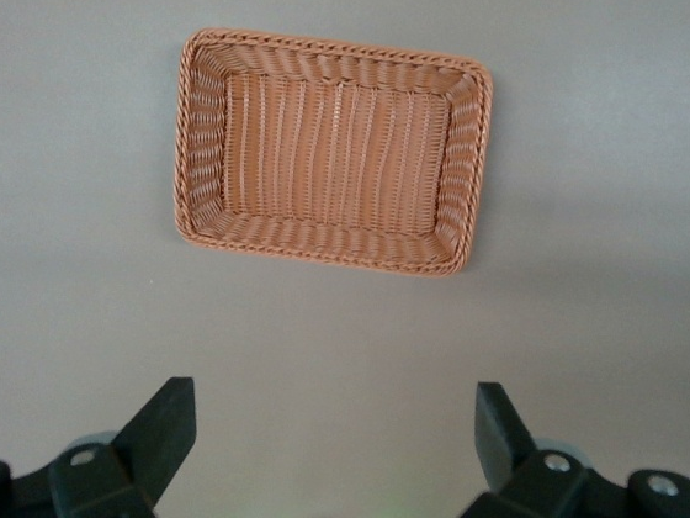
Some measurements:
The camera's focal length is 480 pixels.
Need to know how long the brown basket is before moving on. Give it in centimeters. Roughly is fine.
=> 34
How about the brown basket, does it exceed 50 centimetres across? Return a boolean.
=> false
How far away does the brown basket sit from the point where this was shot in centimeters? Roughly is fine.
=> 59
